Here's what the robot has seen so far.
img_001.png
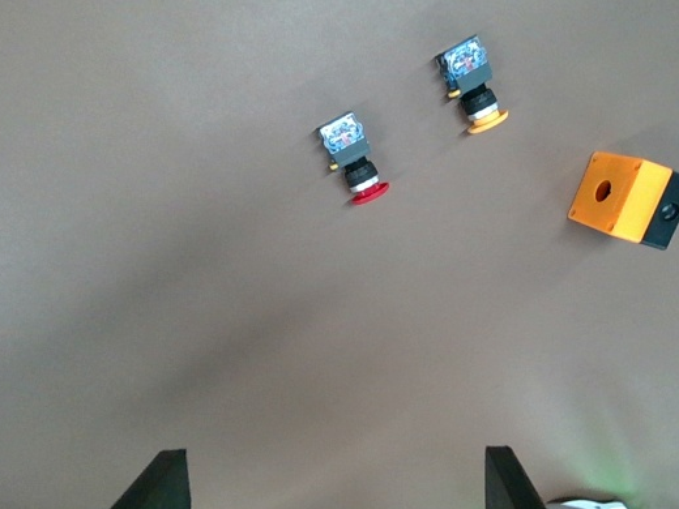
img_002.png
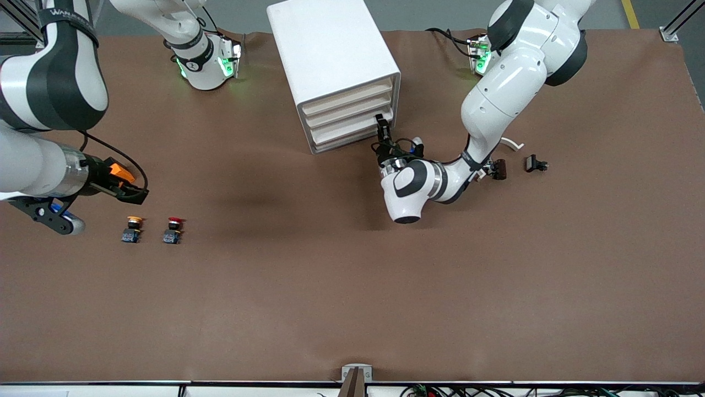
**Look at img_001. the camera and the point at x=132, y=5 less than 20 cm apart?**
no

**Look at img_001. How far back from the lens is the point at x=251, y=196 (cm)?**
47.0 cm

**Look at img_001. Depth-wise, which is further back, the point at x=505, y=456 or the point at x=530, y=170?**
the point at x=530, y=170

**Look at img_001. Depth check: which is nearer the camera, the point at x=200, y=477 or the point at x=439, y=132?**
the point at x=439, y=132

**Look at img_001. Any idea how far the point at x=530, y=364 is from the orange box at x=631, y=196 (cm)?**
22.6 cm

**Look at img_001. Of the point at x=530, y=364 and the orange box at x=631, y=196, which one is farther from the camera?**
the point at x=530, y=364

